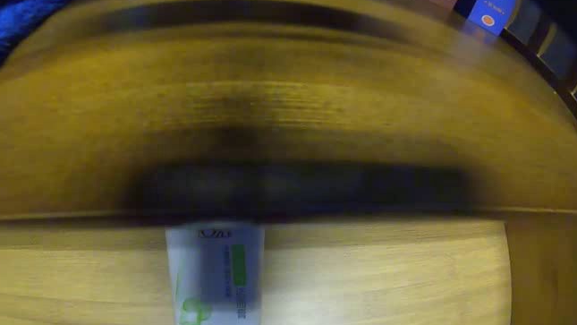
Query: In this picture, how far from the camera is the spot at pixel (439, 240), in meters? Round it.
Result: Depth: 0.18 m.
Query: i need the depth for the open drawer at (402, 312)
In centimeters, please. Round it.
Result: Approximately 15 cm.
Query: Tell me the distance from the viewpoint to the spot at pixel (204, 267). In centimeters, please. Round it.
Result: 10 cm, roughly.
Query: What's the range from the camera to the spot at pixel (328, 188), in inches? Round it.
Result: That's 7 in.
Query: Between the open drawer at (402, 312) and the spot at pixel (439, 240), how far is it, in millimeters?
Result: Approximately 63 mm.
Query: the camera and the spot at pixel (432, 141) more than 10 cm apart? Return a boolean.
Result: true
